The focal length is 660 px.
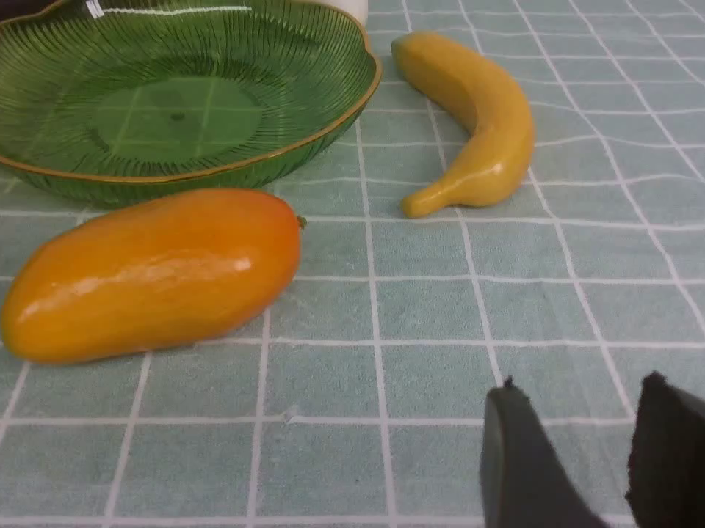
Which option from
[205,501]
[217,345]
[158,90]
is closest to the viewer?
[205,501]

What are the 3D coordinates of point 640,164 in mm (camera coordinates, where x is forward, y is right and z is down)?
(391, 164, -57)

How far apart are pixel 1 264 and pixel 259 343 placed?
0.134m

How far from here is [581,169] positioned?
385 millimetres

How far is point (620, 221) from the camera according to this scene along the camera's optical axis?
1.152ft

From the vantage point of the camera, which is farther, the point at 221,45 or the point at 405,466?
the point at 221,45

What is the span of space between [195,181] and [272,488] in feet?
0.490

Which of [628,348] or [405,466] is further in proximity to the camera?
[628,348]

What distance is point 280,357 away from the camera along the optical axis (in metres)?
0.276

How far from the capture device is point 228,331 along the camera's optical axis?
10.43 inches

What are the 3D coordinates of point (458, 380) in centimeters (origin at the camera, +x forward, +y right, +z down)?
(27.1, 4.3, 4.7)

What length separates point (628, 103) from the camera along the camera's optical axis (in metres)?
0.443

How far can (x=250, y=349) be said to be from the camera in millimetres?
278

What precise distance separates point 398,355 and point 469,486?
6.2 centimetres

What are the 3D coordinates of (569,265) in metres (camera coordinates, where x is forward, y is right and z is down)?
(0.324, 0.104, 0.001)

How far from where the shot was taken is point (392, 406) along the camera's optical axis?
261 mm

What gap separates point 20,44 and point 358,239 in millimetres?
267

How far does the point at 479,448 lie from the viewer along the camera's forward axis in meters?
0.248

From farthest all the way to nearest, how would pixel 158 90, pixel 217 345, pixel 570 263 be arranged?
pixel 158 90
pixel 570 263
pixel 217 345

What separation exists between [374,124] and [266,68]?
9.9 centimetres

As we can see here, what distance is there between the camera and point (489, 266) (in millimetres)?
322

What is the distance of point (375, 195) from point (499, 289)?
89 mm

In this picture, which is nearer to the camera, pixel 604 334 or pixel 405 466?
pixel 405 466
